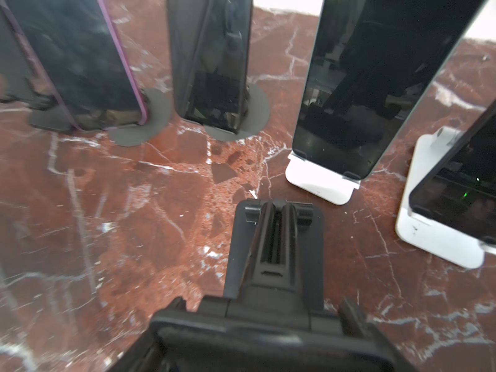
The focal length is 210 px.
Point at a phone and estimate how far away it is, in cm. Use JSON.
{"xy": [68, 31], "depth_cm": 16.9}
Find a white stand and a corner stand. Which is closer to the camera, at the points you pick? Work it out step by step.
White stand: at (326, 183), depth ≈ 20.3 cm
Corner stand: at (421, 231), depth ≈ 18.1 cm
Comparison: 18.1 < 20.3
Closer: corner stand
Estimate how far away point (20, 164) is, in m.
0.254
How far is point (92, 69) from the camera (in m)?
0.184
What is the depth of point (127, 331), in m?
0.179
